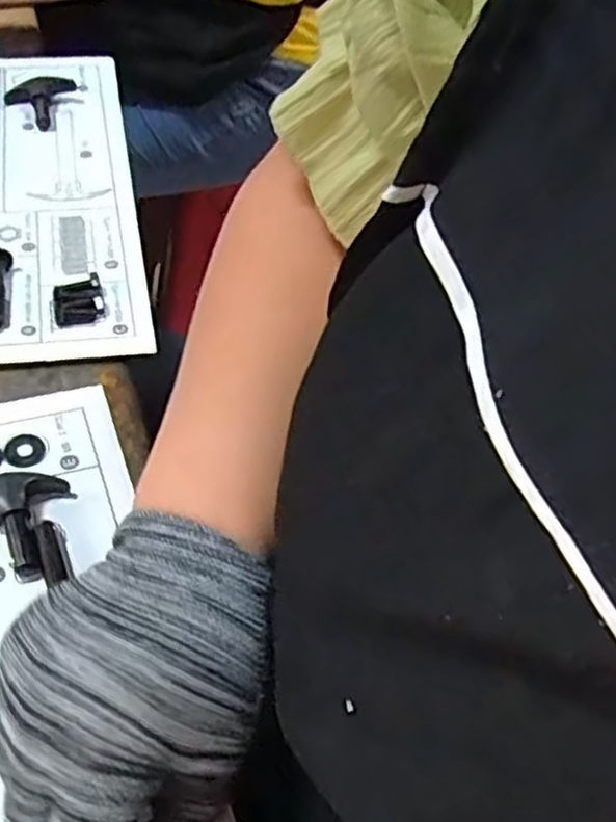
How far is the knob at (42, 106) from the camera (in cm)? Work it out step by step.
Opposite edges: (74, 81), (38, 129)
True size ~ 4.8 cm
Size in the image = sqrt((74 - 38)**2 + (129 - 81)**2) = 60 px
Focal length ~ 780 px
Distance = focal length * true size / size in the image = 780 * 4.8 / 60 = 62.4 cm
